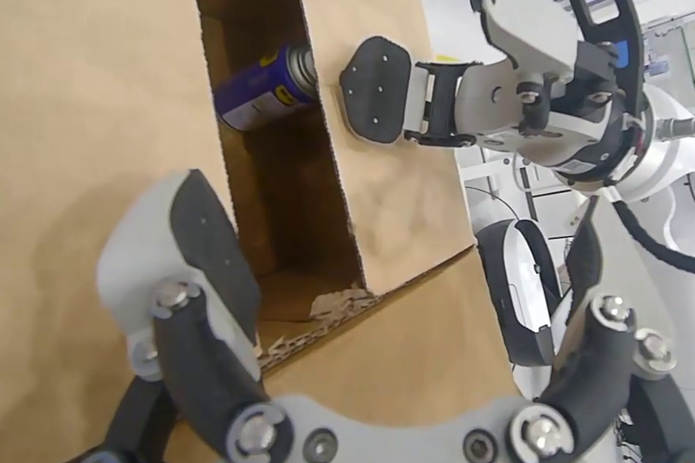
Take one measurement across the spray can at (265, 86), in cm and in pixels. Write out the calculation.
Actual span ≈ 3.8 cm
Edge pixels: (256, 63), (278, 118)
Span in pixels = √((278 − 256)² + (118 − 63)²) = 59 px
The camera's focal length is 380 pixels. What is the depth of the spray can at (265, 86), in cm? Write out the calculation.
Distance = focal length × actual span ÷ span in pixels = 380 × 3.8 ÷ 59 = 24.5 cm
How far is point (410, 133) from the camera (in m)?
0.219
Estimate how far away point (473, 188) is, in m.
2.233
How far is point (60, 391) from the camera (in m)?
0.079
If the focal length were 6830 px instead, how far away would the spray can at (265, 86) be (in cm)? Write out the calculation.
Distance = focal length × actual span ÷ span in pixels = 6830 × 3.8 ÷ 59 = 439.9 cm
